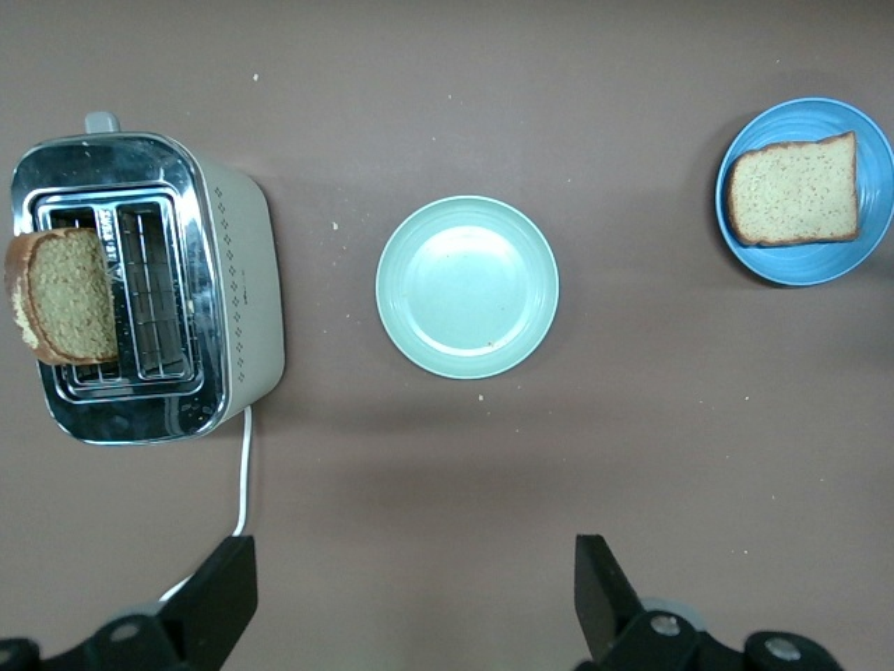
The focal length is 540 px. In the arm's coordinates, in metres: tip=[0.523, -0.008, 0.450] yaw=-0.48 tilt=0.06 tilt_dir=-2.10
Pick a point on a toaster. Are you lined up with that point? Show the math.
Toaster: at (178, 220)
Where the gripper would land: (443, 337)
Offset right in the image ≈ -0.200 m
Offset up in the image ≈ 0.122 m
Image right, in the arm's axes = (cos(yaw), sin(yaw)) = (cos(-0.48), sin(-0.48)) = (0.887, -0.462)
Image up, in the arm's axes = (-sin(yaw), cos(yaw)) = (0.462, 0.887)
Move = offset right * image right + offset up * image up = -0.200 * (0.887, -0.462) + 0.122 * (0.462, 0.887) = (-0.121, 0.201) m
New position = tip + move = (0.523, -0.008) + (-0.121, 0.201) = (0.402, 0.193) m
Length of the move = sqrt((-0.121)^2 + 0.201^2) = 0.235 m
Lined up (within 0.02 m)? 0.235 >= 0.02, so no
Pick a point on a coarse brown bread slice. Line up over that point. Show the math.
Coarse brown bread slice: at (57, 280)
Where the gripper would land: (443, 337)
Offset right in the image ≈ -0.281 m
Offset up in the image ≈ 0.079 m
Image right, in the arm's axes = (cos(yaw), sin(yaw)) = (cos(-0.48), sin(-0.48)) = (0.887, -0.462)
Image up, in the arm's axes = (-sin(yaw), cos(yaw)) = (0.462, 0.887)
Move = offset right * image right + offset up * image up = -0.281 * (0.887, -0.462) + 0.079 * (0.462, 0.887) = (-0.213, 0.200) m
New position = tip + move = (0.523, -0.008) + (-0.213, 0.200) = (0.310, 0.192) m
Length of the move = sqrt((-0.213)^2 + 0.200^2) = 0.292 m
Lined up before moving (within 0.02 m)? 0.292 >= 0.02, so no
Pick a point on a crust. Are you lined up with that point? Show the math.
Crust: at (20, 252)
Where the gripper would land: (443, 337)
Offset right in the image ≈ -0.292 m
Offset up in the image ≈ 0.099 m
Image right, in the arm's axes = (cos(yaw), sin(yaw)) = (cos(-0.48), sin(-0.48)) = (0.887, -0.462)
Image up, in the arm's axes = (-sin(yaw), cos(yaw)) = (0.462, 0.887)
Move = offset right * image right + offset up * image up = -0.292 * (0.887, -0.462) + 0.099 * (0.462, 0.887) = (-0.213, 0.223) m
New position = tip + move = (0.523, -0.008) + (-0.213, 0.223) = (0.310, 0.215) m
Length of the move = sqrt((-0.213)^2 + 0.223^2) = 0.308 m
Lined up (within 0.02 m)? 0.308 >= 0.02, so no
